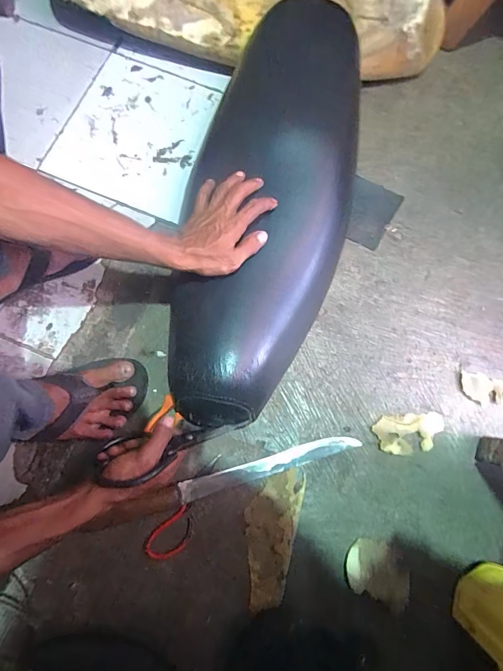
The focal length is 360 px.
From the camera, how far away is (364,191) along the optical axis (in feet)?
2.164

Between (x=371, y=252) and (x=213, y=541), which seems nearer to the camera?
(x=213, y=541)

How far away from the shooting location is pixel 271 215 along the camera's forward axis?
1.677 ft

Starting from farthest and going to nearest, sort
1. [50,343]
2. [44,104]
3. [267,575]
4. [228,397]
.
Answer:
[44,104]
[50,343]
[267,575]
[228,397]

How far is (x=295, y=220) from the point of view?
53.2 cm

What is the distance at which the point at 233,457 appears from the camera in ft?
1.866

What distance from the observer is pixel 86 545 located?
0.530 meters

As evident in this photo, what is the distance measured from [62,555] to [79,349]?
30.6cm

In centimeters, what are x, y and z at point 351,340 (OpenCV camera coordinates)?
(17.0, 0.9, 61.1)

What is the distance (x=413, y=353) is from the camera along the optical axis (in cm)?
60.7

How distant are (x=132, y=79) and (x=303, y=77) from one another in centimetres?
34.3

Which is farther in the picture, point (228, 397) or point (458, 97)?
point (458, 97)

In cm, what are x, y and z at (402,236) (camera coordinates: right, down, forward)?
(27.3, -17.9, 64.7)

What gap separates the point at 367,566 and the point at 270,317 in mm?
384

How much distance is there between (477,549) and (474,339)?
1.067 feet

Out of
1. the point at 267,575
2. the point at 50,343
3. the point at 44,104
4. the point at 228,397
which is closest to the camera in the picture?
the point at 228,397

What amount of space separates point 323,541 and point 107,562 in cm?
32.2

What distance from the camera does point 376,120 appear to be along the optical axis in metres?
0.694

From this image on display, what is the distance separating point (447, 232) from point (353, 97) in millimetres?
285

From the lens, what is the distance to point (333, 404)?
1.935 feet

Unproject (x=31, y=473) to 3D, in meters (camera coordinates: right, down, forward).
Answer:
(-0.338, 0.211, 0.553)

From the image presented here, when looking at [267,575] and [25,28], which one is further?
[25,28]

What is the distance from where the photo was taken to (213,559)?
0.533 m
